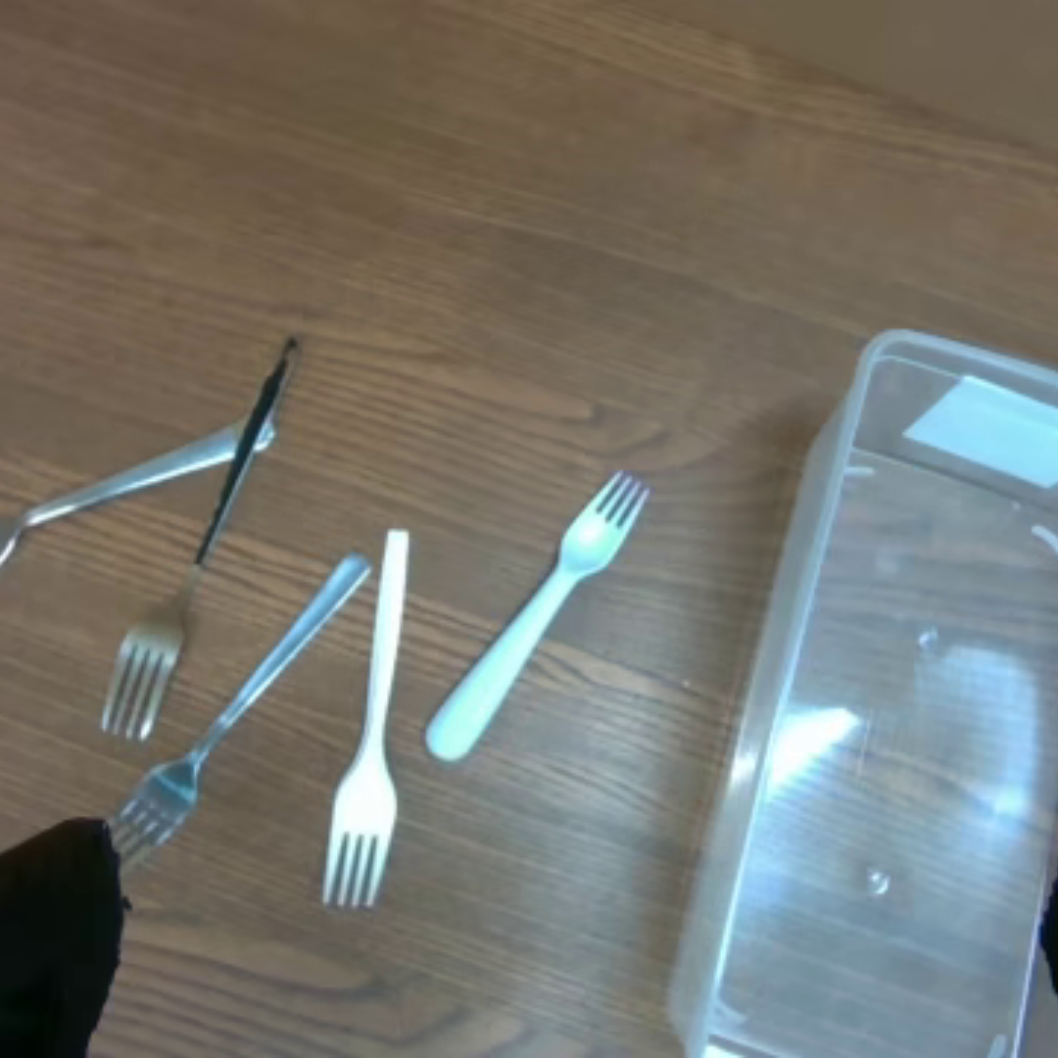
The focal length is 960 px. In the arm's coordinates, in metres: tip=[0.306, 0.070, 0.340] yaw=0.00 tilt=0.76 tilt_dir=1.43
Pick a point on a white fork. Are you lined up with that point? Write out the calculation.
White fork: pixel (365, 792)
Spot straight below the gripper: (477, 829)
Gap right in the image: about -0.050 m
Gap up in the image: about 0.015 m
Image right, in the arm's axes = (cos(yaw), sin(yaw)) = (cos(0.00), sin(0.00)) = (1.000, 0.000)
Image up, in the arm's axes = (-sin(yaw), cos(yaw)) = (0.000, 1.000)
Move = gap right * image right + gap up * image up = -0.050 * (1.000, 0.000) + 0.015 * (0.000, 1.000) = (-0.050, 0.015) m
Target = tip + move = (0.306, 0.070) + (-0.050, 0.015) = (0.256, 0.085) m
Length of the move = sqrt((-0.050)^2 + 0.015^2) = 0.052 m
Lined up (within 0.02 m)? 0.052 >= 0.02, so no
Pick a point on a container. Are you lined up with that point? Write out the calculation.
Container: pixel (1000, 659)
Spot straight below the gripper: (477, 829)
Gap right in the image: about 0.256 m
Gap up in the image: about 0.083 m
Image right, in the arm's axes = (cos(yaw), sin(yaw)) = (cos(0.00), sin(0.00)) = (1.000, 0.000)
Image up, in the arm's axes = (-sin(yaw), cos(yaw)) = (0.000, 1.000)
Move = gap right * image right + gap up * image up = 0.256 * (1.000, 0.000) + 0.083 * (0.000, 1.000) = (0.256, 0.083) m
Target = tip + move = (0.306, 0.070) + (0.256, 0.083) = (0.562, 0.153) m
Length of the move = sqrt(0.256^2 + 0.083^2) = 0.269 m
Lined up (within 0.02 m)? 0.269 >= 0.02, so no
